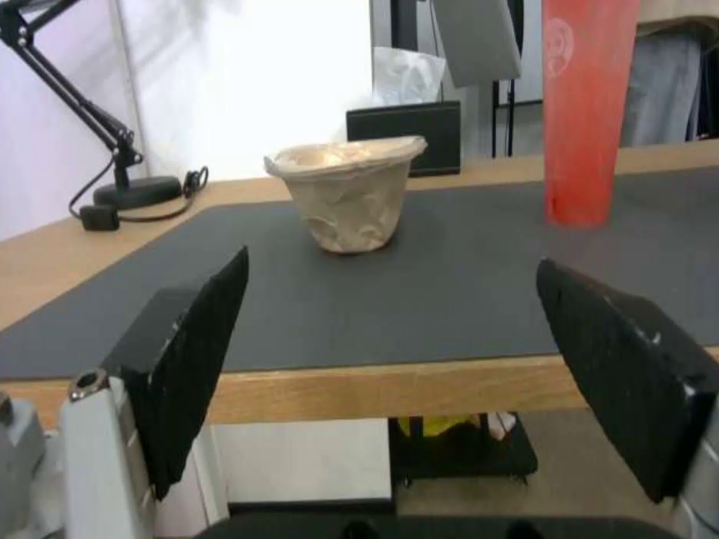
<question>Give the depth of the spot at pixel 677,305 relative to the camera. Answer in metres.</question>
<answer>0.223 m or so.</answer>
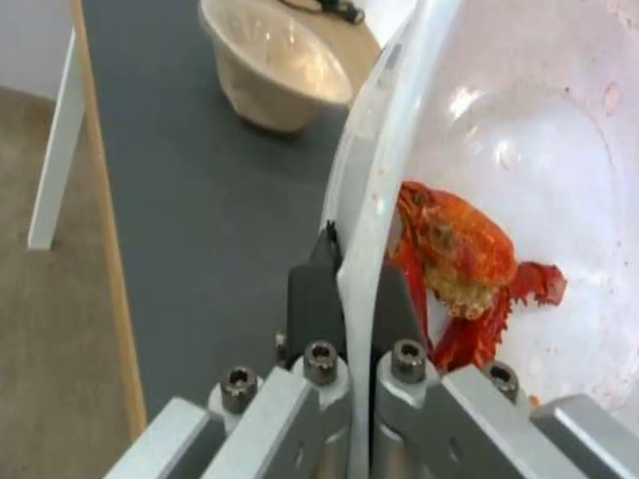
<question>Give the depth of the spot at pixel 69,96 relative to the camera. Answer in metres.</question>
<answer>0.814 m or so.</answer>
